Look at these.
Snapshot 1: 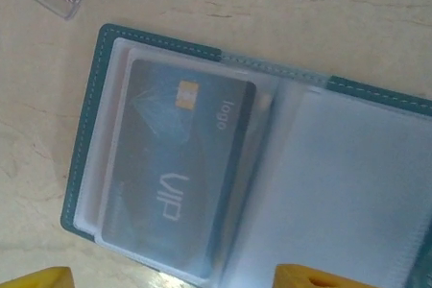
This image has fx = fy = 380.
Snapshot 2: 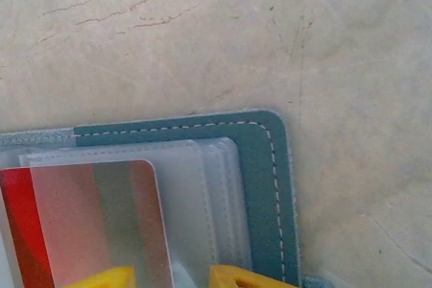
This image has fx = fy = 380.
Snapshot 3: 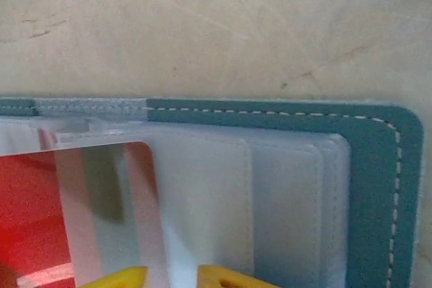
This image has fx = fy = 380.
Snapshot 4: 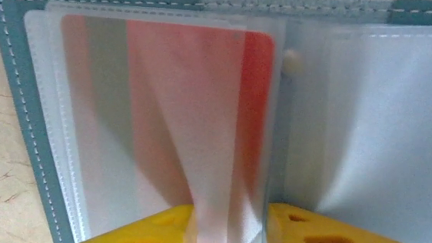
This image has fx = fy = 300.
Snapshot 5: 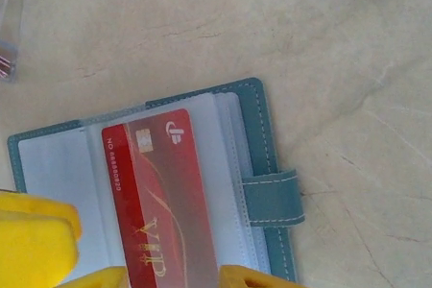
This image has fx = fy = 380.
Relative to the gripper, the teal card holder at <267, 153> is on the right.
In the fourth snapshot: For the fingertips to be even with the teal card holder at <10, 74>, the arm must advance 2.0 centimetres.
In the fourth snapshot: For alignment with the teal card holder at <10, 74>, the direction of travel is left.
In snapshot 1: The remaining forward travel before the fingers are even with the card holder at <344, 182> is 4.9 centimetres.
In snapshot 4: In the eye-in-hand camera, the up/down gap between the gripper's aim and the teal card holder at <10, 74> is 4.0 centimetres up.
